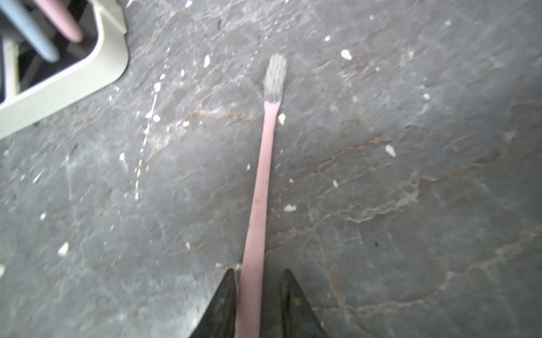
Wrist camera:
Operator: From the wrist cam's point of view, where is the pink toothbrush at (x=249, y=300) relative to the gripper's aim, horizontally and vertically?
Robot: 0.007 meters to the left and 0.012 meters down, then it's aligned.
